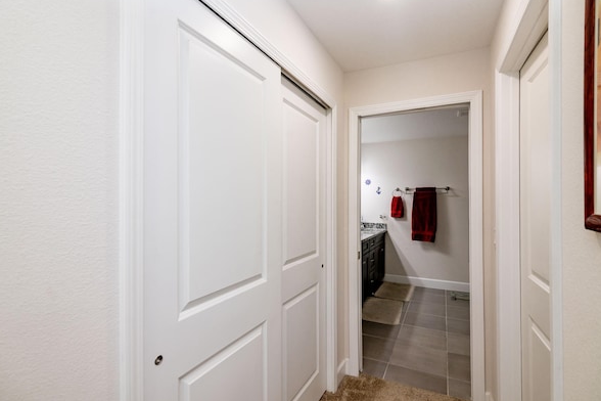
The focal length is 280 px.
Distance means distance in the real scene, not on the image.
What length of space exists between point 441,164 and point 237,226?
4.20 metres

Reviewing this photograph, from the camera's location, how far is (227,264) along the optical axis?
1.11 meters

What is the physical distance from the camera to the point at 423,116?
352 cm

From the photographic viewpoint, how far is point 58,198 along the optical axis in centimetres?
61

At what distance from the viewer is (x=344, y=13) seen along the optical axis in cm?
159

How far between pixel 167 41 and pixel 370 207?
14.8 ft

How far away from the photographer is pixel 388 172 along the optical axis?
16.0ft

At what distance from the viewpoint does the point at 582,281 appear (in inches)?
25.9

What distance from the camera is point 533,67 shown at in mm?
1283

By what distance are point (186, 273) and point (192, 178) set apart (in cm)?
31

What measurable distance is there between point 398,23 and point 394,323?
2891mm

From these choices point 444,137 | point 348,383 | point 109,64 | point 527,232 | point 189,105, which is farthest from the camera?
point 444,137

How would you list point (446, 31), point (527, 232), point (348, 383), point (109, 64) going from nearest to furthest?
point (109, 64)
point (527, 232)
point (446, 31)
point (348, 383)

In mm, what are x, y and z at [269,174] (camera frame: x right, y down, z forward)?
(-148, -123, 1359)

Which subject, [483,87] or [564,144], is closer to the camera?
[564,144]

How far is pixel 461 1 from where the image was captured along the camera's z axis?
1470mm

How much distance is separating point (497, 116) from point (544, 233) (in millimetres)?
739

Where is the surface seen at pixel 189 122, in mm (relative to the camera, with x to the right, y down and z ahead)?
(-366, -258, 945)

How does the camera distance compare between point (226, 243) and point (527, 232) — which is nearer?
point (226, 243)

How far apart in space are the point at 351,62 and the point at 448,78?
27.1 inches

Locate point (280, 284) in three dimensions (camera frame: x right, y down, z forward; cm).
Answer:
(-10, 44, 147)

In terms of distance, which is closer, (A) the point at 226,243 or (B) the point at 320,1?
(A) the point at 226,243

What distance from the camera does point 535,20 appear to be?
1.09 metres
